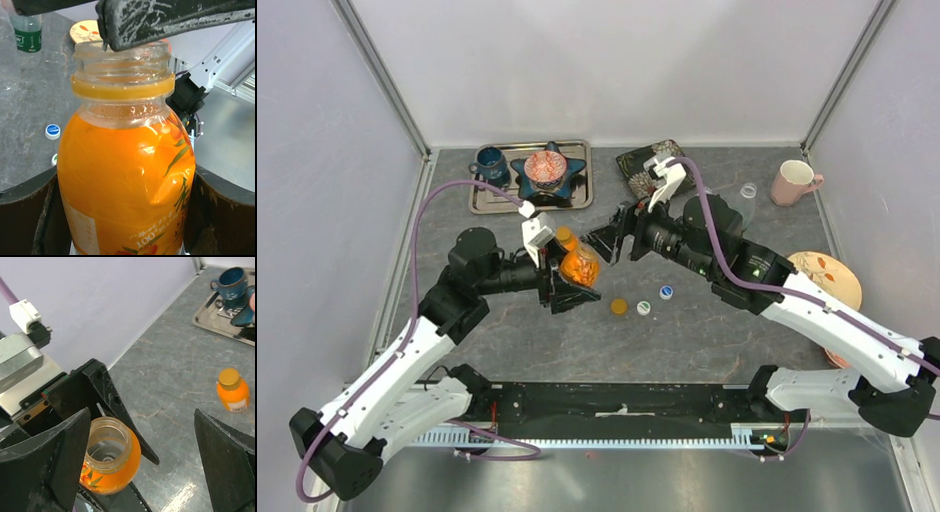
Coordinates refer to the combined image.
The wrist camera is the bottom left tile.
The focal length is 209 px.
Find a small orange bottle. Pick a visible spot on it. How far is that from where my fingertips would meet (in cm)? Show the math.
Where the fingertips would meet: at (142, 413), depth ≈ 14.9 cm
Small orange bottle: at (232, 389), depth ≈ 40.8 cm
Ahead = object depth − fingertip depth = 40.8 − 14.9 = 25.9 cm
Right of the fingertips ≈ 17.4 cm
Down from the fingertips ≈ -1.1 cm
Distance = √(ahead² + right² + down²) = √(25.9² + 17.4² + (-1.1)²) = 31.2 cm
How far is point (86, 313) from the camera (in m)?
0.679
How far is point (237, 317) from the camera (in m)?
0.558
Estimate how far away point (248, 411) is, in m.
0.467
